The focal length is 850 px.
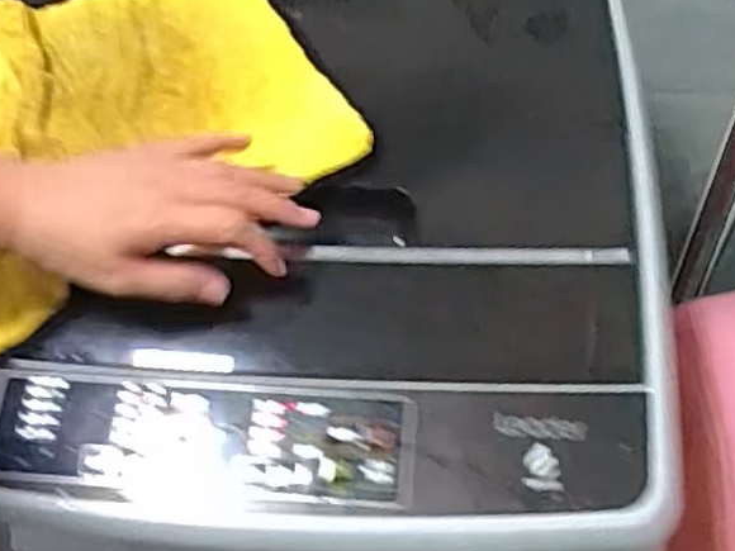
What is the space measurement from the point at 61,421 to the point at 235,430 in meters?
0.102

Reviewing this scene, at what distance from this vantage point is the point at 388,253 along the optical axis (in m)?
0.512

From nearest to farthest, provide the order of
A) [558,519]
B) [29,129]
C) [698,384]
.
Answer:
[558,519]
[29,129]
[698,384]

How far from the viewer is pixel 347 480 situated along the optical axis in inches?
17.84

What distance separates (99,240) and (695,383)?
43.4 centimetres

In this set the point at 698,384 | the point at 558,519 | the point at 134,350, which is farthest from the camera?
the point at 698,384

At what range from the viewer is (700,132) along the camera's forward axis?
1031 mm

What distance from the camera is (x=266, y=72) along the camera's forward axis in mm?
595

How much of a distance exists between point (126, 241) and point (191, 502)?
145mm

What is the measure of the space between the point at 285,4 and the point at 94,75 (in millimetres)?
159

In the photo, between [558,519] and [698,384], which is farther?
[698,384]

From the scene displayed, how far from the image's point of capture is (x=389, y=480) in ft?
1.484

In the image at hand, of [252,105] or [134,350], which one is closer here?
[134,350]

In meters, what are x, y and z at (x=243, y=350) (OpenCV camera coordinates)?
(-0.072, 0.043, 0.486)

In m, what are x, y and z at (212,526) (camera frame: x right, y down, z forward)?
(-0.083, 0.134, 0.449)

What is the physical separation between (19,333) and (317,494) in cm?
20.4

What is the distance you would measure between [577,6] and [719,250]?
35.1cm

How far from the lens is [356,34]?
62.6 cm

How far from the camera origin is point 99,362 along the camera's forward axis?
19.25 inches

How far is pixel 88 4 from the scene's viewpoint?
0.652 m

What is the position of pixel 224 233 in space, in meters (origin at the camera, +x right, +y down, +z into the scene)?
(-0.075, -0.022, 0.440)

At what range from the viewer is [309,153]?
0.540m

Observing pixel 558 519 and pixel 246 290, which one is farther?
pixel 246 290
